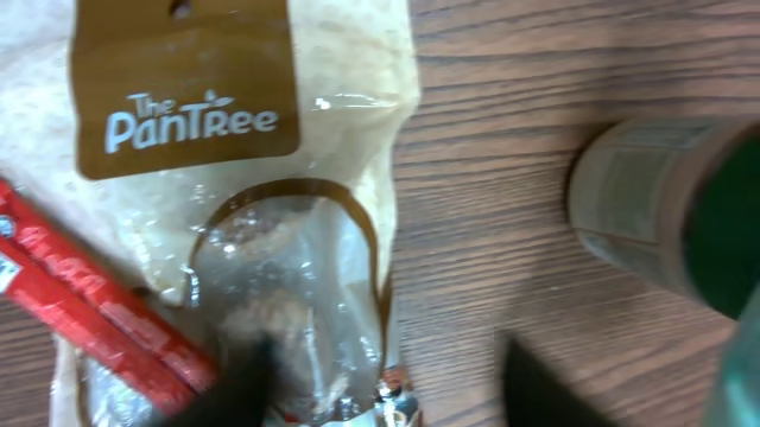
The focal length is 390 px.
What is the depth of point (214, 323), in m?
0.129
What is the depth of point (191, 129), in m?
0.119
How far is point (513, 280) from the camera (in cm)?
18.1
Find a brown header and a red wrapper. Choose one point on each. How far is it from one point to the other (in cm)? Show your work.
Brown header: at (183, 81), depth ≈ 12.1 cm
Red wrapper: at (30, 231), depth ≈ 11.8 cm
Offset across the image ≈ 6.6 cm
Depth offset = 12.1 − 11.8 = 0.3 cm
Total distance = √(offset across the image² + depth offset²) = √(6.6² + 0.3²) = 6.6 cm
